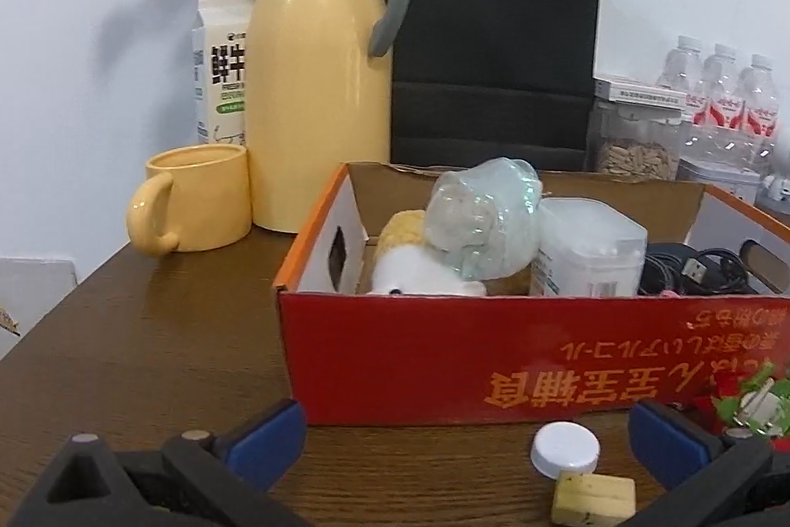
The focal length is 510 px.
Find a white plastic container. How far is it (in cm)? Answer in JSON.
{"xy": [590, 248], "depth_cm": 24.3}
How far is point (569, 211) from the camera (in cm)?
26.6
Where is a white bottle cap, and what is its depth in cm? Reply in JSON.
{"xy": [565, 449], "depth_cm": 20.9}
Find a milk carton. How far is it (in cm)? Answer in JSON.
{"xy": [222, 69], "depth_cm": 44.8}
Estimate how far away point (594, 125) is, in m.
0.587
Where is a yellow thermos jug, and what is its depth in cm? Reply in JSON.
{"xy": [321, 82], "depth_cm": 39.1}
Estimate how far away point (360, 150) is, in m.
0.434
